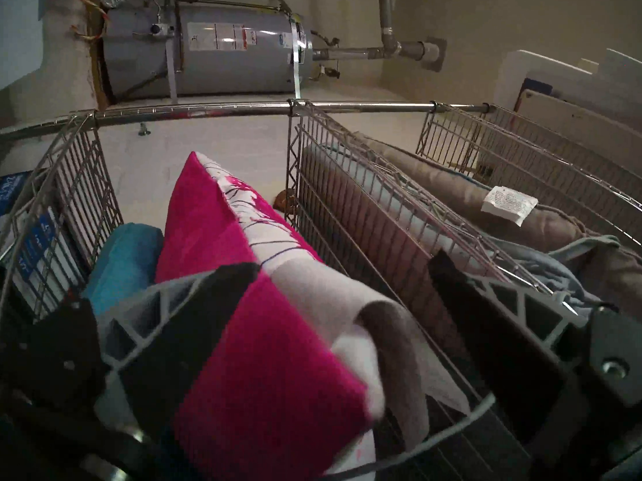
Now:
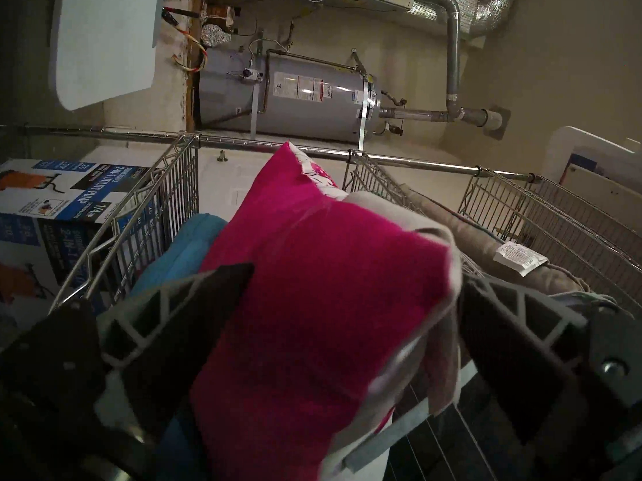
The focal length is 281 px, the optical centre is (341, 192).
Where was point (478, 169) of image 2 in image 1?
[433, 104]
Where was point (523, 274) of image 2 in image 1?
[519, 223]
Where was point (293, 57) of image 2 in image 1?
[206, 3]
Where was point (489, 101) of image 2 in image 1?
[425, 32]
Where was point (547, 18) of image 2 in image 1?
out of view
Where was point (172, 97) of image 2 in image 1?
[77, 73]
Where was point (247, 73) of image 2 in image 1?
[155, 29]
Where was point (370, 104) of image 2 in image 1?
[301, 47]
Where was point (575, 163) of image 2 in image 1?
[530, 88]
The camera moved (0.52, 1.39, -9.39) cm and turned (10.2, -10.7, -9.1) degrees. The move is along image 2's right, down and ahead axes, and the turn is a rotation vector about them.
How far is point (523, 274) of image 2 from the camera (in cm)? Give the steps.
Match in image 1: (519, 223)
Lens distortion: too large to triangulate
Depth by eye ≈ 34.0 cm
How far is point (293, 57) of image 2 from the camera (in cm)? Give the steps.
Match in image 1: (206, 3)
Lens distortion: too large to triangulate
Depth by eye ≈ 216.6 cm
